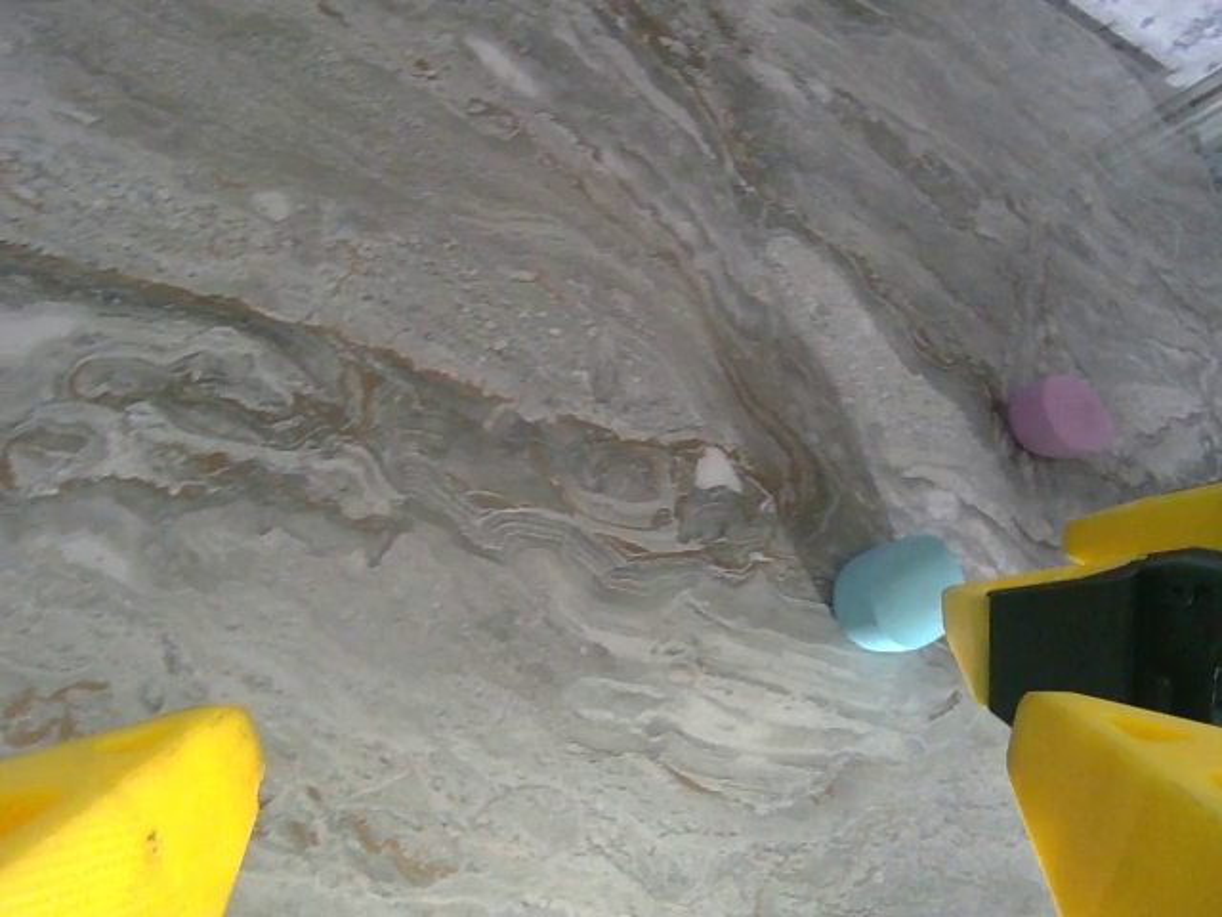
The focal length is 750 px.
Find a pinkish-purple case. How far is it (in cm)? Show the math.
Location: (1060, 413)
Edges: (1048, 376), (1068, 456)
Size in pixels = √((1068 − 1048)² + (456 − 376)²) = 82 px
Actual size ≈ 4.3 cm
Distance = focal length × actual size / size in pixels = 750 × 4.3 / 82 = 39.3 cm
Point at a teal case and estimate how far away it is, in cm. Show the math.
Location: (898, 595)
Edges: (834, 616), (962, 577)
Size in pixels = √((962 − 834)² + (616 − 577)²) = 134 px
Actual size ≈ 5.2 cm
Distance = focal length × actual size / size in pixels = 750 × 5.2 / 134 = 29.1 cm
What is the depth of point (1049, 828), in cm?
8.6
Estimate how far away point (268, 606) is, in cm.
20.4
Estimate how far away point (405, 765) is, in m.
0.21
